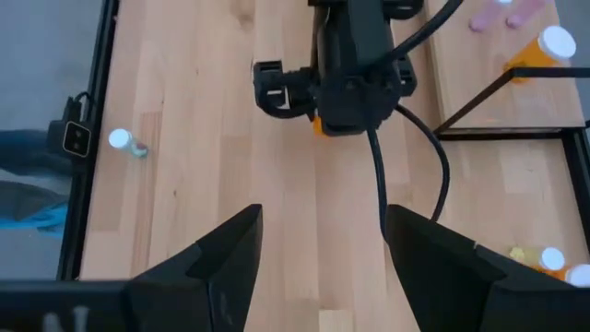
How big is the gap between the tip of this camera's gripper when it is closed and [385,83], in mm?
127

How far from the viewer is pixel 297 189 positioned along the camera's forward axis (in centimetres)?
43.8

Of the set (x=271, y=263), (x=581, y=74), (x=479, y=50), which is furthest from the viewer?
(x=479, y=50)

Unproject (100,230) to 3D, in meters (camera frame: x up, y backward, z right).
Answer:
(-0.096, -0.425, -0.279)

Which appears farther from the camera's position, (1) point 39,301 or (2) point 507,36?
(2) point 507,36

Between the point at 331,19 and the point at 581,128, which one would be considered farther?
the point at 581,128

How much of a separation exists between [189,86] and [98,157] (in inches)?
6.93

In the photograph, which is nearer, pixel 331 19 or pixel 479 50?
pixel 331 19

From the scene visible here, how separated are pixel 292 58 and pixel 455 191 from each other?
1.070 ft

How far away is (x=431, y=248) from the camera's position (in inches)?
2.85

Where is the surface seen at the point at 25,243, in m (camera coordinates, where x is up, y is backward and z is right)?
(-0.327, -1.209, -1.108)

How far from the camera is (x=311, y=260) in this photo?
41.5 centimetres

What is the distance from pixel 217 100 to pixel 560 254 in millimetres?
505

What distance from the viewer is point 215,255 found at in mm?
66

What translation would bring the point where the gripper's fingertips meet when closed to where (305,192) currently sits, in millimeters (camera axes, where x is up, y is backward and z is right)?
(-23, -328, 6)

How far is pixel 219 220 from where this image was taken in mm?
427

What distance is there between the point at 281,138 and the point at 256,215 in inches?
14.53

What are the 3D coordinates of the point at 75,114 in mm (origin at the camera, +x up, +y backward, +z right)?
(71, -426, -318)

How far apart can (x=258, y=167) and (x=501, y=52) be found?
402 millimetres

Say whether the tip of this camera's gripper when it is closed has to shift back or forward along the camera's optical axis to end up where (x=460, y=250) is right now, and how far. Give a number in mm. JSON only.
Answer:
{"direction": "back", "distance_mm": 43}

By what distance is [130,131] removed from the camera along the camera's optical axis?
18.06 inches

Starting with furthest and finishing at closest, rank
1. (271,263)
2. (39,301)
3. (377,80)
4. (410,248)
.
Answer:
(271,263) → (377,80) → (410,248) → (39,301)

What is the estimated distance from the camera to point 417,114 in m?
0.465

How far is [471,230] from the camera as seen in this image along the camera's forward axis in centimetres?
42.4

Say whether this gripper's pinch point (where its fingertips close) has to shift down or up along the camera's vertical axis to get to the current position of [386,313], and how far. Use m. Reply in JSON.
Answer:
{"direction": "down", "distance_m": 0.184}

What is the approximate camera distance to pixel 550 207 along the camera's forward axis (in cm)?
43.1

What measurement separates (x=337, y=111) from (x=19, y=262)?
156.6 cm
